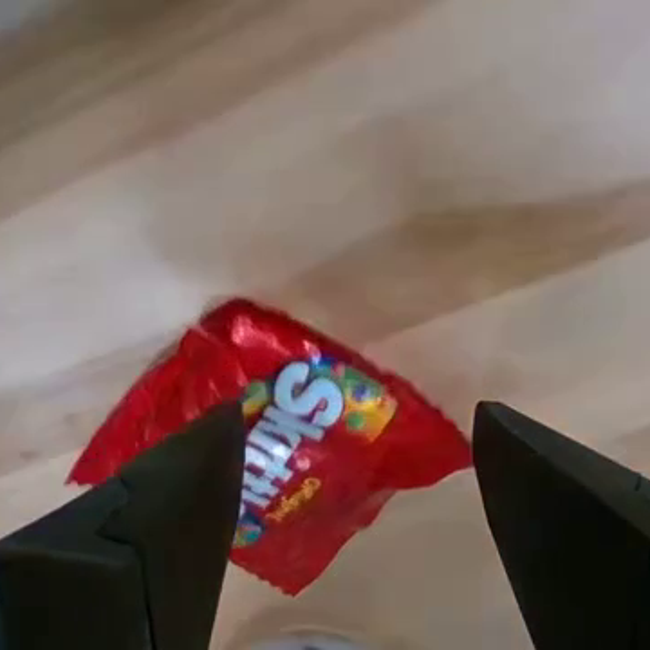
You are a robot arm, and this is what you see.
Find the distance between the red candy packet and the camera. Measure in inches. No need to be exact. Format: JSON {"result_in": 5}
